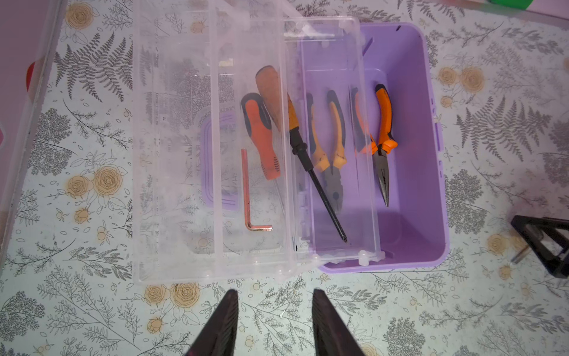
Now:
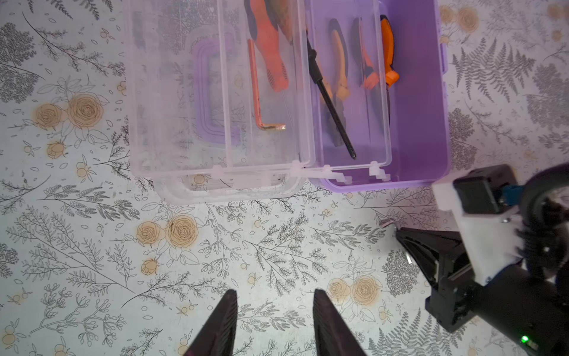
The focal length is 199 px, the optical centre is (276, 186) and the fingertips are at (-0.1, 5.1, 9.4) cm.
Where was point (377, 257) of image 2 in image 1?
[378, 325]
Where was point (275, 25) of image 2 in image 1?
[268, 124]
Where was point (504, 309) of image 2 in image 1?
out of view
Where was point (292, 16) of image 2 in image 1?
[283, 117]
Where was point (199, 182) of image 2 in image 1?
[203, 246]
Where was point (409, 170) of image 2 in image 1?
[409, 239]
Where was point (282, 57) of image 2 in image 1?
[275, 150]
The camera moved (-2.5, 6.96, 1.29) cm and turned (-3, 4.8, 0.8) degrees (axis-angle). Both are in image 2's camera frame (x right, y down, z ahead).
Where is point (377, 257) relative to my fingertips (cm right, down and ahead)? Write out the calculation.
In image 1: (378, 325)
Lens distortion: small, but non-square pixels can throw off triangulation
Depth by eye ≈ 28.7 cm
Right of the camera ≈ 14.7 cm
Down from the camera ≈ 9.6 cm
Offset = (right, down, depth) − fingertips = (14.7, 9.6, 28.7) − (-0.1, 5.1, 9.4) = (14.8, 4.5, 19.3) cm
If I closed now, would that point be between the fingertips? no
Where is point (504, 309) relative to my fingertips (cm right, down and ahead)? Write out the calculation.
In image 1: out of view, so can't triangulate
Depth by eye ≈ 16.6 cm
Right of the camera ≈ 19.2 cm
Down from the camera ≈ 9.5 cm
Offset = (right, down, depth) − fingertips = (19.2, 9.5, 16.6) − (-0.1, 5.1, 9.4) = (19.3, 4.4, 7.2) cm
If I closed now, would that point be between the fingertips? no
